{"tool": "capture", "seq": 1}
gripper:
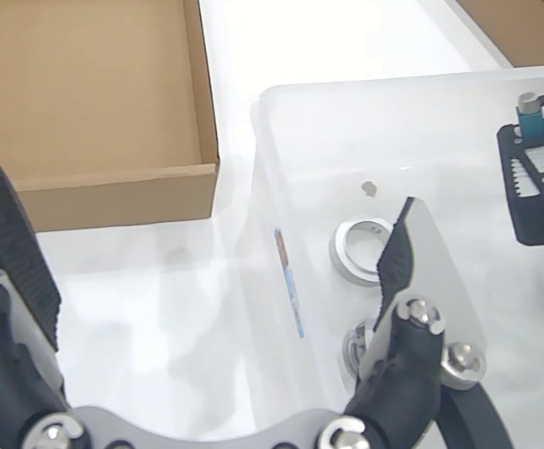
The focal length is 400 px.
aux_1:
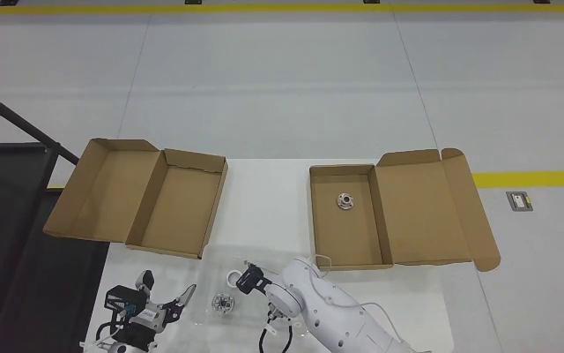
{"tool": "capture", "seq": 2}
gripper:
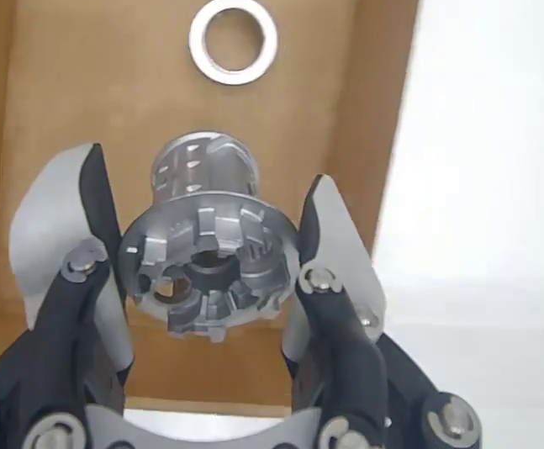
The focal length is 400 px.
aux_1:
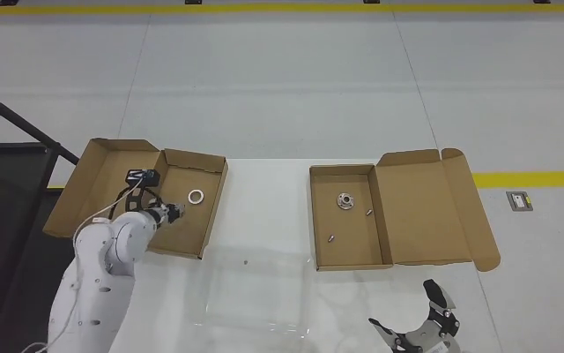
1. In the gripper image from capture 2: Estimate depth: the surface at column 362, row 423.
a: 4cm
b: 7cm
b: 7cm
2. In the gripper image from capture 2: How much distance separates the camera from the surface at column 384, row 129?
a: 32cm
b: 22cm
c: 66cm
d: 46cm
b: 22cm
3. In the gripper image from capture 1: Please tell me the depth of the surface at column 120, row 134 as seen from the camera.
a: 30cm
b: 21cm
a: 30cm
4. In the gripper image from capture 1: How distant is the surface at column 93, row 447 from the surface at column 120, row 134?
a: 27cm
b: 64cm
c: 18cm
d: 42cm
a: 27cm
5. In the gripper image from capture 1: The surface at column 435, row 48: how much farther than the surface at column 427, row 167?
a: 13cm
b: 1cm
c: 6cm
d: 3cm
c: 6cm
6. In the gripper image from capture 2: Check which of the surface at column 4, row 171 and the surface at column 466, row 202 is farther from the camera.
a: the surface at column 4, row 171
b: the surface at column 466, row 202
b: the surface at column 466, row 202
